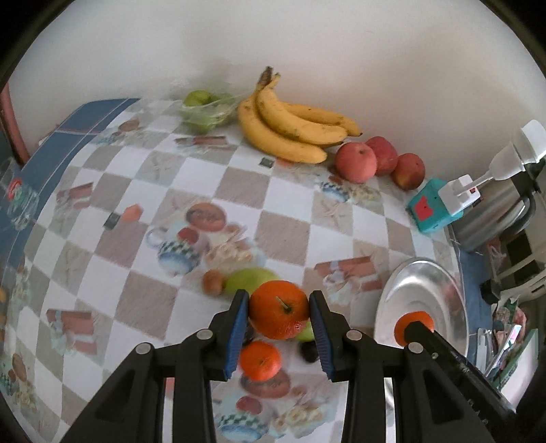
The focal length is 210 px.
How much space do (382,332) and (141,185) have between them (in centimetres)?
38.2

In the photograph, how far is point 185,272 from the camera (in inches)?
8.42

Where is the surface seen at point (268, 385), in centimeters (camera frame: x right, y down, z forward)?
(-0.9, 15.0, 17.8)

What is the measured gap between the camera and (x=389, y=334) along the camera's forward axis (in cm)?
22.9

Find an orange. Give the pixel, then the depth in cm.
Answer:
(277, 308), 10.7 cm

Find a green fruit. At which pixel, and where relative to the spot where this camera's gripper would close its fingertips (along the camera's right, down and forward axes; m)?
(251, 280), offset (-0.023, 0.003, 0.063)

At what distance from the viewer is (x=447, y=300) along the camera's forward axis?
0.263 metres

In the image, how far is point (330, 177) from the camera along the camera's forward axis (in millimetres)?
331

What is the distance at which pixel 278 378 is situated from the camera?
0.605 feet

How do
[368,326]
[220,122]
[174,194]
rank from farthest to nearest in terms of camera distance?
[220,122], [174,194], [368,326]

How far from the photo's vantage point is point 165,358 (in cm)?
6.4

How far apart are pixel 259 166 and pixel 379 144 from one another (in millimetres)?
236

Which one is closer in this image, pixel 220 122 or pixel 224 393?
pixel 224 393

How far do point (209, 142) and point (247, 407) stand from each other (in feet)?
1.226

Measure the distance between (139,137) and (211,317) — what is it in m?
0.332

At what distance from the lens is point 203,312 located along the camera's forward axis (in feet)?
0.655

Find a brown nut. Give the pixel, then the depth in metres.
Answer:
[213, 281], 0.197 metres

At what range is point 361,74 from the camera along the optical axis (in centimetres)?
28.2

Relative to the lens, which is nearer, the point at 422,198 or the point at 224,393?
the point at 224,393

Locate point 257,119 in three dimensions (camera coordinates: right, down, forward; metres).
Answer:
(-0.030, -0.196, 0.299)
